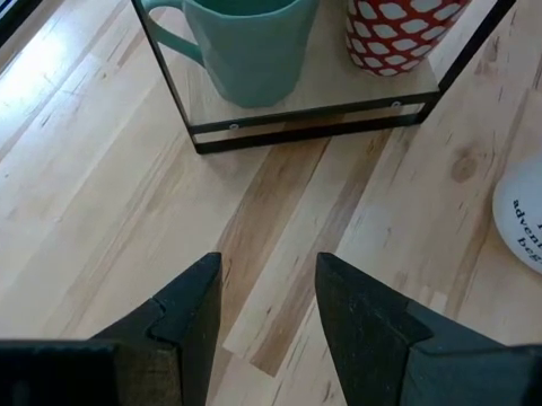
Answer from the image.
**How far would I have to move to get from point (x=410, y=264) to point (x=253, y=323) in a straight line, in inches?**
My estimate is 5.1 in.

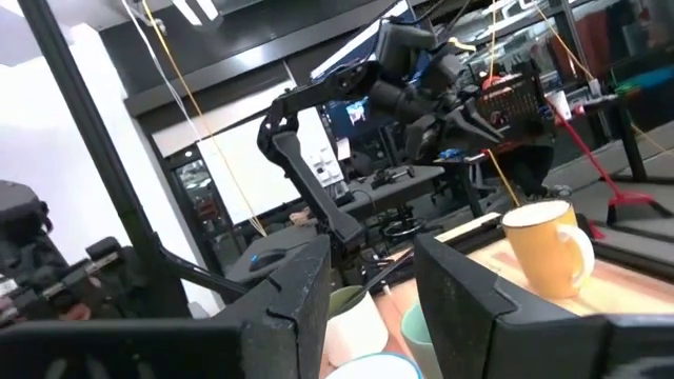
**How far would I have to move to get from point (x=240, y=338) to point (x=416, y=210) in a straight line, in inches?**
My estimate is 139.8 in.

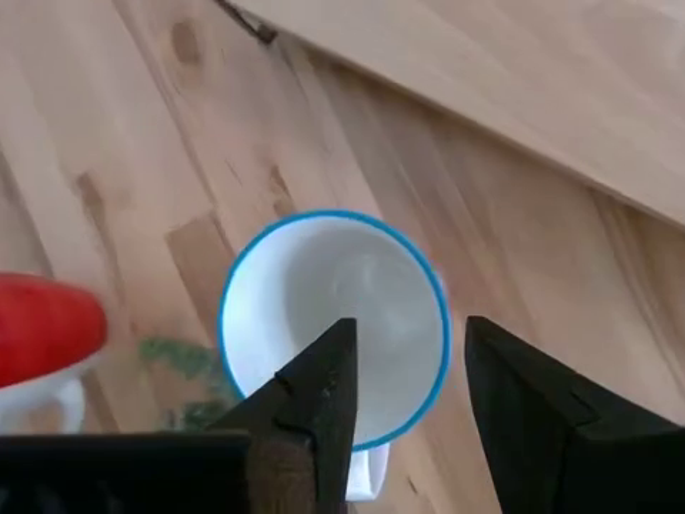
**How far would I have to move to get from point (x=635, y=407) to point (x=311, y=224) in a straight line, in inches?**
My estimate is 4.5 in.

